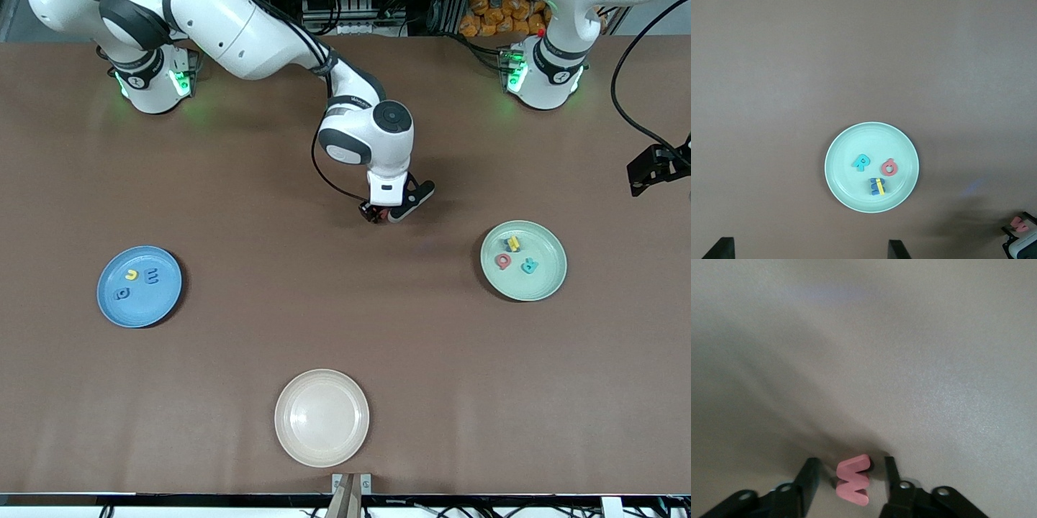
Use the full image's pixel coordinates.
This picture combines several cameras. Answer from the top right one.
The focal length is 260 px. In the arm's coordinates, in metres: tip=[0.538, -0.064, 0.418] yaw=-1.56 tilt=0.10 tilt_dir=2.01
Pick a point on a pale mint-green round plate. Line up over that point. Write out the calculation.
Pale mint-green round plate: pixel (839, 185)
Going straight down, the gripper lands at: (841, 158)
Offset right in the image ≈ -0.003 m
Offset up in the image ≈ -0.062 m
Image right, in the arm's axes = (cos(yaw), sin(yaw)) = (cos(-1.56), sin(-1.56)) = (0.011, -1.000)
Image up, in the arm's axes = (-sin(yaw), cos(yaw)) = (1.000, 0.011)
Move = offset right * image right + offset up * image up = -0.003 * (0.011, -1.000) + (-0.062) * (1.000, 0.011) = (-0.062, 0.002) m
Goal = tip + move = (0.538, -0.064) + (-0.062, 0.002) = (0.476, -0.062) m
Distance to move = sqrt((-0.062)^2 + 0.002^2) = 0.062 m
Lined up to begin with (within 0.02 m)? 0.062 >= 0.02, so no
